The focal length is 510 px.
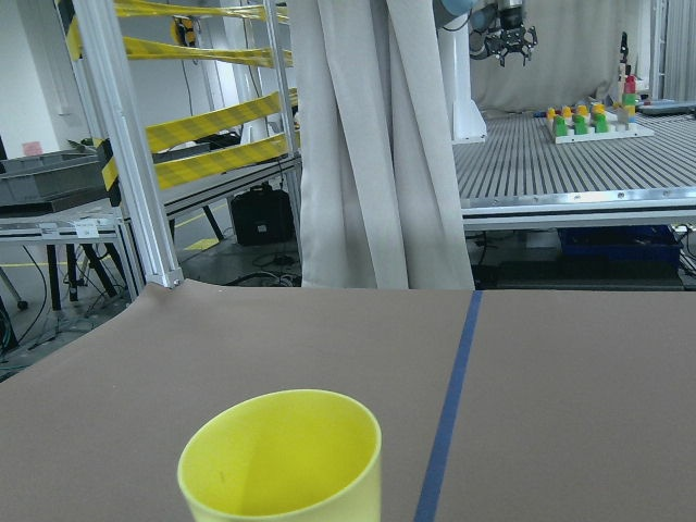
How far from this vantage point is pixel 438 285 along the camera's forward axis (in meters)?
1.09

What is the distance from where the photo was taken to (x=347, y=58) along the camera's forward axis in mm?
983

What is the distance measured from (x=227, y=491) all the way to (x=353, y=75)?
35.62 inches

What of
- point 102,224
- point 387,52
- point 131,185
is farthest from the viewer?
point 102,224

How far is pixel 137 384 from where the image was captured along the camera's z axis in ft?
1.43

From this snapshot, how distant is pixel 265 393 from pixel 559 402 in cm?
21.5

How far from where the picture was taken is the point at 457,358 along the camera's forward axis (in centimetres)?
41.3

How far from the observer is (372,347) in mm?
449

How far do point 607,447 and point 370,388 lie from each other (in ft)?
0.53

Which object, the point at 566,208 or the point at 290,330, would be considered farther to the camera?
the point at 566,208

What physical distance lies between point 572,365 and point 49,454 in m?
0.39

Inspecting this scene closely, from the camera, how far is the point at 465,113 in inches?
80.95

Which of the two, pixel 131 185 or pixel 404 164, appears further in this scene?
pixel 404 164

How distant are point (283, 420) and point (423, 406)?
0.16m

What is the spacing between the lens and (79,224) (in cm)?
147.2

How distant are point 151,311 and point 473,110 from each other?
5.917 feet

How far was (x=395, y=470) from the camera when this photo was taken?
11.84 inches

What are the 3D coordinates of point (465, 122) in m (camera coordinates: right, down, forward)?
(0.479, -0.578, 2.064)

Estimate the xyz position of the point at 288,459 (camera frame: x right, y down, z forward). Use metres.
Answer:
(-0.027, 0.090, 0.232)

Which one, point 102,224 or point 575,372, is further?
point 102,224

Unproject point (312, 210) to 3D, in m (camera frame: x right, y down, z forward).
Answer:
(-0.080, -0.119, 1.128)

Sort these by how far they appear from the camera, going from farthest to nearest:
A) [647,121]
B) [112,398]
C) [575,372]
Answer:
[647,121] → [112,398] → [575,372]

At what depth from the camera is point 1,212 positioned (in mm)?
1705
